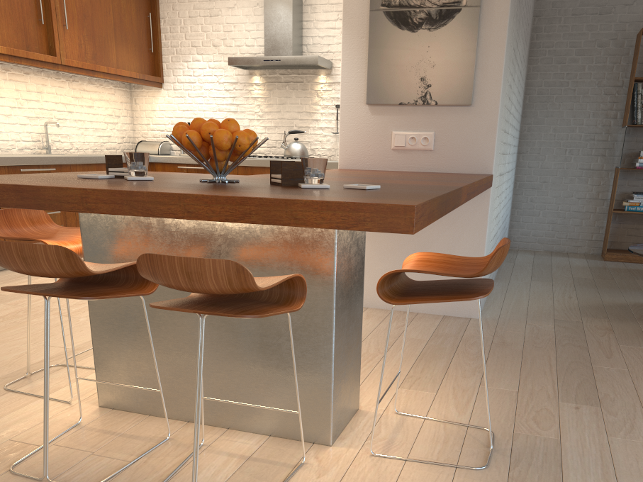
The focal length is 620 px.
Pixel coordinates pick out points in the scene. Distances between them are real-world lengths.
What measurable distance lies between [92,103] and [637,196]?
5848mm

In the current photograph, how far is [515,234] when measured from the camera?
7109 millimetres

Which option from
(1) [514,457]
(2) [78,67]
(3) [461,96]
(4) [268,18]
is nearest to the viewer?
(1) [514,457]

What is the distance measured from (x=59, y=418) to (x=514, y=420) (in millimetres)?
1835

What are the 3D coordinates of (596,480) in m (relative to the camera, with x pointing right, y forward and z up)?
(0.93, 1.96, -0.80)

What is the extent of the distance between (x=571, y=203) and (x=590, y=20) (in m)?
1.78

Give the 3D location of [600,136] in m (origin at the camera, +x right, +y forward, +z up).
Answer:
(2.92, 6.72, 1.08)

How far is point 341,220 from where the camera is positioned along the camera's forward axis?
64.7 inches

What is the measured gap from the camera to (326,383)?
2.16 m

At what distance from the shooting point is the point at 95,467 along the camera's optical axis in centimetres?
201

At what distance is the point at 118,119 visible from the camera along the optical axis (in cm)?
760

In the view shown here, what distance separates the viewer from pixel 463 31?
12.6 ft

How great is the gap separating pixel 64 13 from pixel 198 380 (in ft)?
17.8

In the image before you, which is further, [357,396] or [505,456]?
[357,396]

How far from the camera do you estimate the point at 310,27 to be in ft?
23.0

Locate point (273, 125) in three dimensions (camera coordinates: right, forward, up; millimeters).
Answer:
(-535, 7275, 1257)

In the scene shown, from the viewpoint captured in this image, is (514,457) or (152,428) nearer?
(514,457)

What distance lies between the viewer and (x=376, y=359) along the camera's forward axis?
125 inches

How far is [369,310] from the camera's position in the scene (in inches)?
165

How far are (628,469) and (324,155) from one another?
5.46 metres

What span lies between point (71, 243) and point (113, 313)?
0.39 metres

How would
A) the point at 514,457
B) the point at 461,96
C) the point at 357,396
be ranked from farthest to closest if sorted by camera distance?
the point at 461,96, the point at 357,396, the point at 514,457

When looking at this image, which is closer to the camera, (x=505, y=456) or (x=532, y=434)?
(x=505, y=456)
